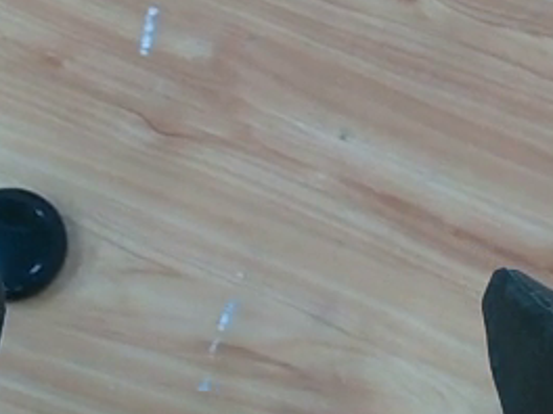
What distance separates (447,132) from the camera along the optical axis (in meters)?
0.405

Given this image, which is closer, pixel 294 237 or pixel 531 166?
pixel 294 237

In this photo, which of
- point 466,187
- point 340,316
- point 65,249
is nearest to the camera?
point 65,249

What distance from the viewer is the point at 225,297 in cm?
36.6

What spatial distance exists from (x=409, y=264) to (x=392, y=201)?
0.102ft

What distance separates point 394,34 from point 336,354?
0.166 metres

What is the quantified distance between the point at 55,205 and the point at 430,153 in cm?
18.0

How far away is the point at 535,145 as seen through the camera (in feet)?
1.350

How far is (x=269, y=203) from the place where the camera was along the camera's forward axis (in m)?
0.381

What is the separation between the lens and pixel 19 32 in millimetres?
384

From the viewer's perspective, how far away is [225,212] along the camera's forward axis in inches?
14.81

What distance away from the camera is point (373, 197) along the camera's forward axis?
1.279 feet

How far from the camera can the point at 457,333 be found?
37.8cm

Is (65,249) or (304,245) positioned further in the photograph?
(304,245)

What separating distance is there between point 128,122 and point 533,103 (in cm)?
20.5

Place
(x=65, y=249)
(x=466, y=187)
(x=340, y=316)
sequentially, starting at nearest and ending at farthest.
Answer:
1. (x=65, y=249)
2. (x=340, y=316)
3. (x=466, y=187)

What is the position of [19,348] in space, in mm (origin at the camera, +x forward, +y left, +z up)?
(346, 109, -60)

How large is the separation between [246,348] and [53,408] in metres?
0.085

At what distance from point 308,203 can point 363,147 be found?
1.59 inches

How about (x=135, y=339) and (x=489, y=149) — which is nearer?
(x=135, y=339)

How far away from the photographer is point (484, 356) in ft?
1.239

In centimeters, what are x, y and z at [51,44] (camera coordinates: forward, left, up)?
(38.5, 10.7, 7.7)

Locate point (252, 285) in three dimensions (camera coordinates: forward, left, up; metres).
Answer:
(0.369, 0.011, -0.035)
